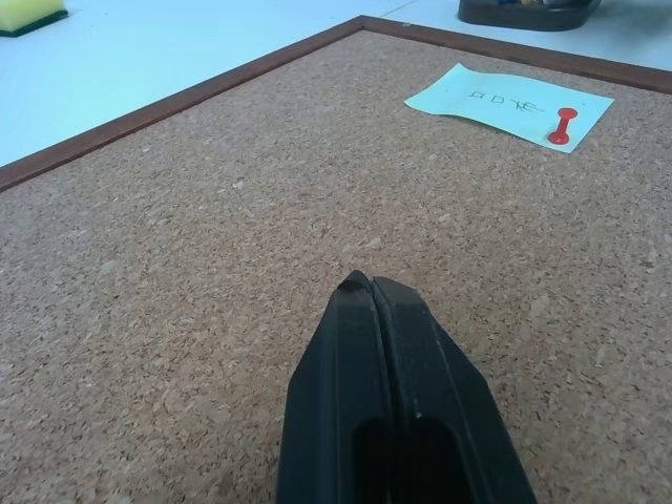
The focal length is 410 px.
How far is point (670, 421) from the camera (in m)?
0.085
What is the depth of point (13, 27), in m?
0.390
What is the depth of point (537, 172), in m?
0.147
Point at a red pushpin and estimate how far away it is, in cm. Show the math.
Pixel: (561, 125)
Endpoints: (556, 144), (568, 107)
Size in the image = sqrt((568 - 556)^2 + (144 - 107)^2) = 39 px
Actual size: about 1.5 cm
Distance = focal length * actual size / size in the image = 410 * 1.5 / 39 = 15.8 cm
